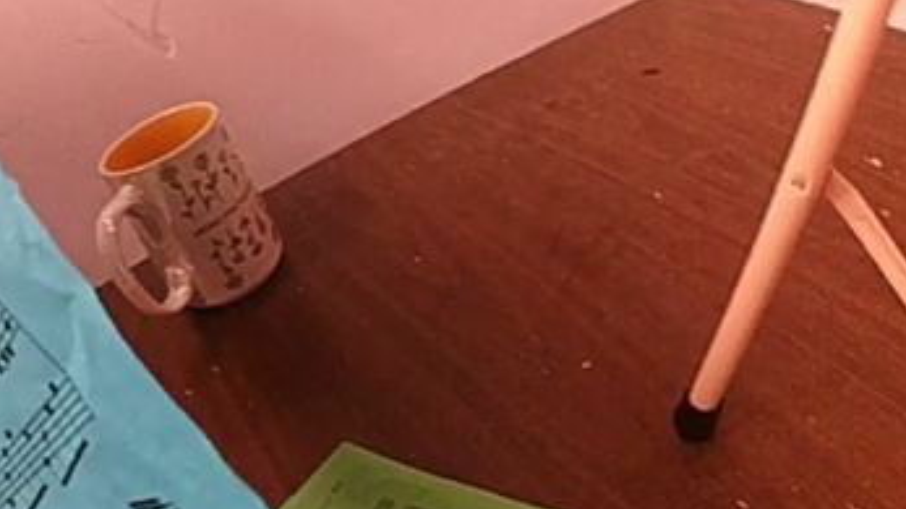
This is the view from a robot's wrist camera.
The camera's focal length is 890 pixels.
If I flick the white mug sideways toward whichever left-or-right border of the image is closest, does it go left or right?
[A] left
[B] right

A

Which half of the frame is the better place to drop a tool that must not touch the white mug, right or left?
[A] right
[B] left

A

